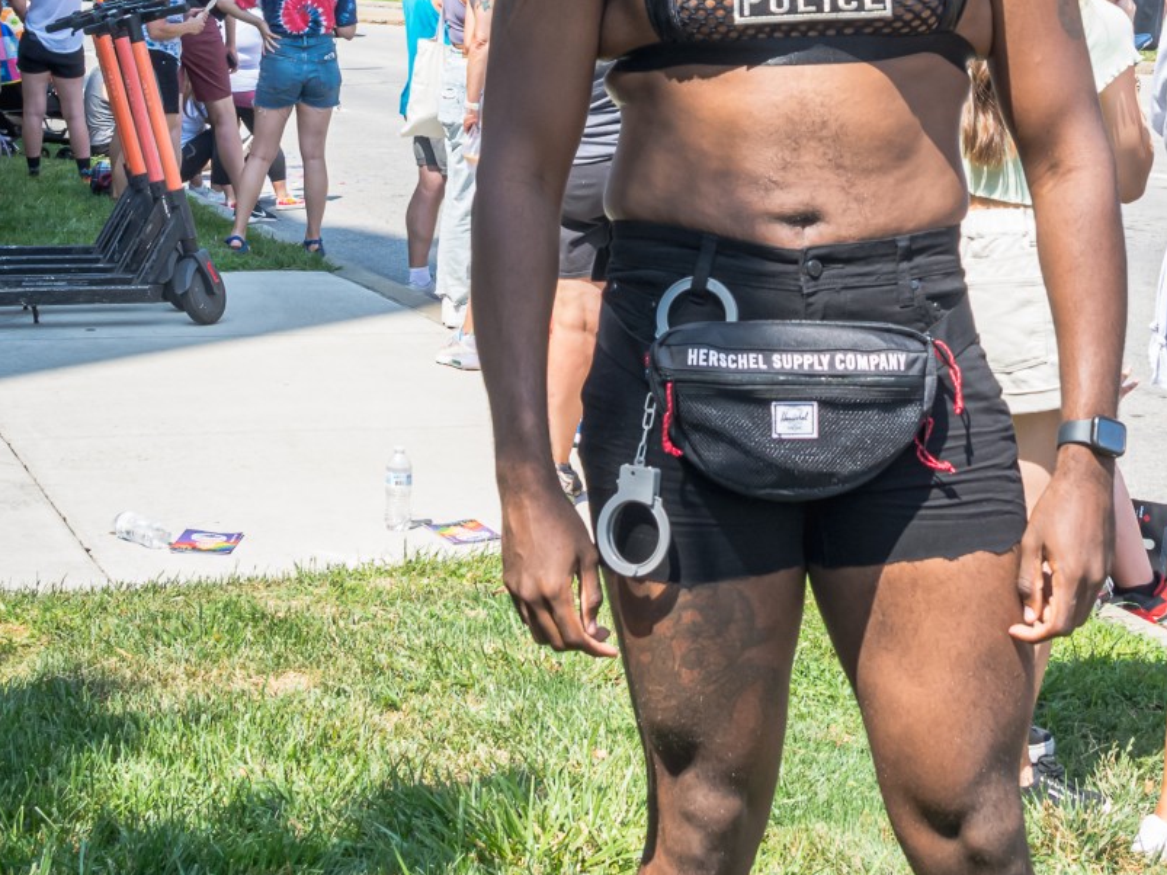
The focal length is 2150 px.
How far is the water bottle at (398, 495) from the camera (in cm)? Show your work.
Edge pixels: (399, 448), (398, 530)
Real size ≈ 26.1 cm
Size in the image = √((399 − 398)² + (530 − 448)²) = 82 px
Distance from the camera = focal length × real size ÷ size in the image = 2150 × 26.1 ÷ 82 = 684.3 cm
